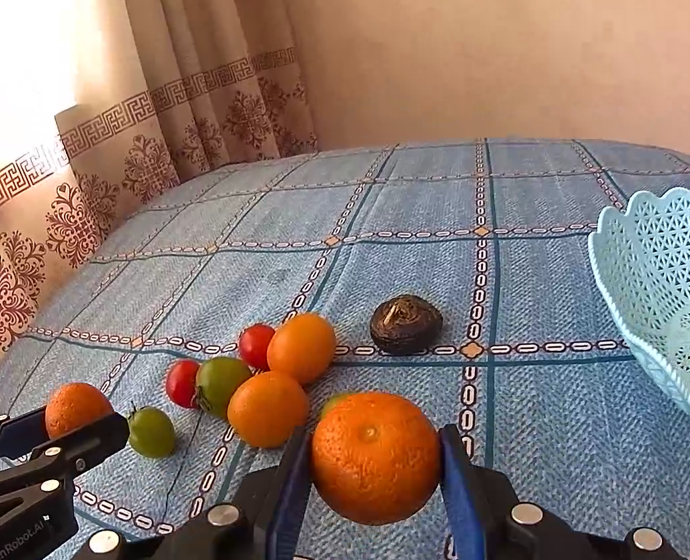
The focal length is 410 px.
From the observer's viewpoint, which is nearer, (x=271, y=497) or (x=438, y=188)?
(x=271, y=497)

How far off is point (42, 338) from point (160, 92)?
20.23 inches

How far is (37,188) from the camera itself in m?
0.450

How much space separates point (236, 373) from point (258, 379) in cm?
2.2

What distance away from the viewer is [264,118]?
88.3 cm

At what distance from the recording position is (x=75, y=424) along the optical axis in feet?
0.486

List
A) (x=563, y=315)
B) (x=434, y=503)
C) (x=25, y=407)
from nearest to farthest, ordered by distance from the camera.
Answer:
1. (x=434, y=503)
2. (x=563, y=315)
3. (x=25, y=407)

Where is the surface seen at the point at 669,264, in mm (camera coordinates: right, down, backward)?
(208, -18, -206)

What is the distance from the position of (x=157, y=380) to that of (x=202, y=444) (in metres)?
0.069

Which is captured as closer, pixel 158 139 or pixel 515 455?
pixel 515 455

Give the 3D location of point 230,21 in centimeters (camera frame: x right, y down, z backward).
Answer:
(-25.6, -57.4, -74.9)

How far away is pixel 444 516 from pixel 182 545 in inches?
4.90

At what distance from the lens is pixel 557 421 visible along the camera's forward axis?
0.553 feet

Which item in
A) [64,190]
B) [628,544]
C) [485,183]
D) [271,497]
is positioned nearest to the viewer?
[628,544]

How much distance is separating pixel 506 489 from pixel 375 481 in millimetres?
33

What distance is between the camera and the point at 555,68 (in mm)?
908

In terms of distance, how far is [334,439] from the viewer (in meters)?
0.102

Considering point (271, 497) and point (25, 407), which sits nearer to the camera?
point (271, 497)

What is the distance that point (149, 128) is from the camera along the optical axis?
627 mm

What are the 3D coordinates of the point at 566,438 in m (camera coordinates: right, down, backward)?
(0.103, 0.071, -0.160)

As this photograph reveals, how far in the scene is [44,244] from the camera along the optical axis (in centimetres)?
50.1

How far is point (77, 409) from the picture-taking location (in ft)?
0.497

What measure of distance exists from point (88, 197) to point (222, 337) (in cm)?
53.3
